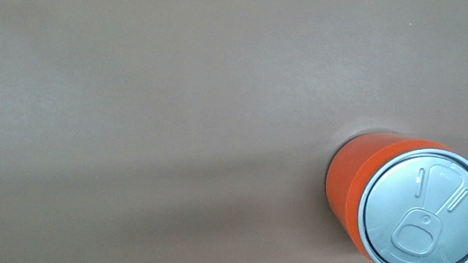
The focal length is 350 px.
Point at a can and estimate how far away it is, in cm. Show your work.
Position in the image: (412, 203)
Edges: (370, 258), (446, 146)
Apparent span = sqrt((446 - 370)**2 + (258 - 146)**2) = 135 px
True span ~ 16.4 cm
Depth = focal length * true span / apparent span = 350 * 16.4 / 135 = 42.5 cm
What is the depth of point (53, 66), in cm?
58.9
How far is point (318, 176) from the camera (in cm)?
61.5
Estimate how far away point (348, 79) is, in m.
0.596
